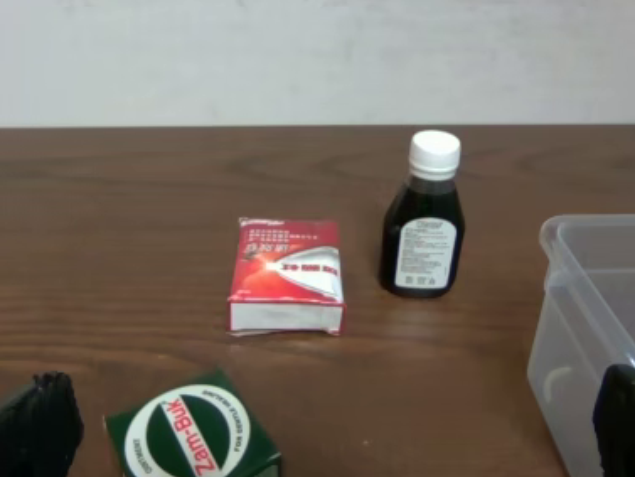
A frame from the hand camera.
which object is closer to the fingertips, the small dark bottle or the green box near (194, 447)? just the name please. the green box
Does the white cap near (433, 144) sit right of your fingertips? yes
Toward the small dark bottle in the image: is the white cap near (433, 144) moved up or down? down
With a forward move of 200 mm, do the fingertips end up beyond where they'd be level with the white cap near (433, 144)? no
